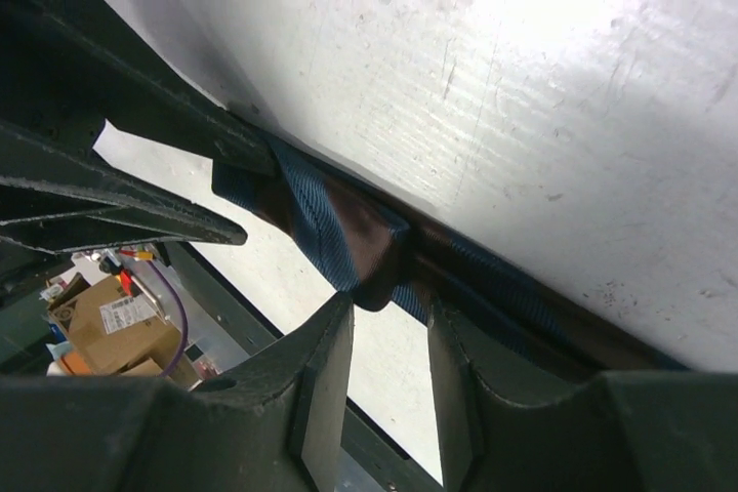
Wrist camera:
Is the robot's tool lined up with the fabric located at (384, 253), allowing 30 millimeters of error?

yes

